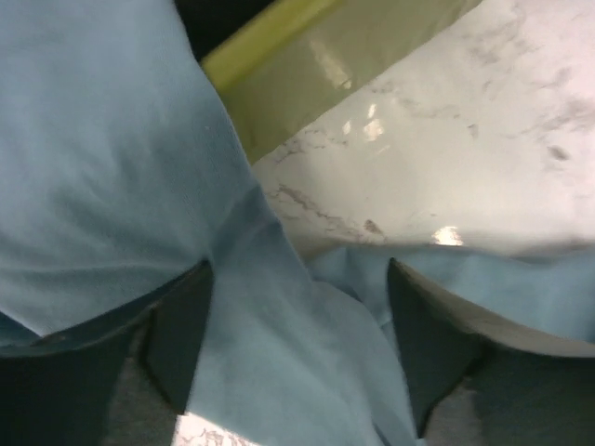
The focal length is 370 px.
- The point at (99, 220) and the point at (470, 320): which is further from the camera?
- the point at (99, 220)
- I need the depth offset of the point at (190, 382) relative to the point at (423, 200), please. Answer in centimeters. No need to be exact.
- approx. -13cm
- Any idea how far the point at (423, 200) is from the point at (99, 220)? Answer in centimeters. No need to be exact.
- approx. 20cm
